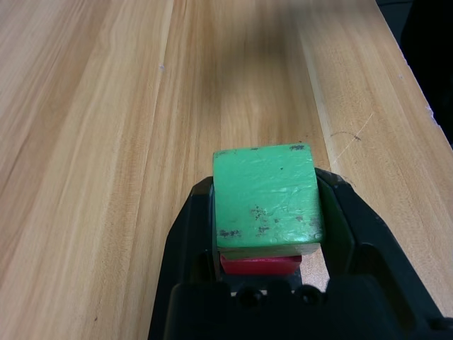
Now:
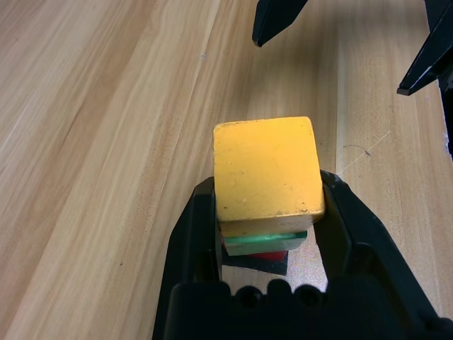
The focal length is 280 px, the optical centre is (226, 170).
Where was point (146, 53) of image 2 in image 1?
[98, 72]
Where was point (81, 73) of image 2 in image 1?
[23, 102]
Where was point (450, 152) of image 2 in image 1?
[438, 123]
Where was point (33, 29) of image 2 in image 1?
out of view
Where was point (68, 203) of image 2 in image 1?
[18, 254]
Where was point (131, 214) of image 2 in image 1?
[101, 252]
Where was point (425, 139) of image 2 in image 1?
[410, 114]
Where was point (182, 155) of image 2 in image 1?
[155, 173]
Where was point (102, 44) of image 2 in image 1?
[46, 70]
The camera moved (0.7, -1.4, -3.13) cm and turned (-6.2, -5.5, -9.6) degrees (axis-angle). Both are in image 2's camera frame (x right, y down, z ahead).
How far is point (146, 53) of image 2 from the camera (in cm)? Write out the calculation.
Same point in image 1: (98, 72)
Lens distortion: small
Without the rotation = (98, 72) rotated by (6.2, 5.5, 9.6) degrees = (144, 23)
Disparity in y = 23 - 53 = -30 px
Pixels from centre = 23 - 170 = -147 px
Depth = (focal length * move down - pixels from centre * move ahead) / disparity = (280 * (-1.4) - (-147) * (-3.13)) / (-30) = (-392 - 460.11) / (-30) = -852.11 / (-30) = 28.4 cm
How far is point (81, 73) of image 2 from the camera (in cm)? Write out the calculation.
Same point in image 1: (23, 102)
Lens distortion: small
Without the rotation = (23, 102) rotated by (6.2, 5.5, 9.6) degrees = (71, 44)
Disparity in y = 44 - 73 = -29 px
Pixels from centre = 44 - 170 = -126 px
Depth = (focal length * move down - pixels from centre * move ahead) / disparity = (280 * (-1.4) - (-126) * (-3.13)) / (-29) = (-392 - 394.38) / (-29) = -786.38 / (-29) = 27.1 cm
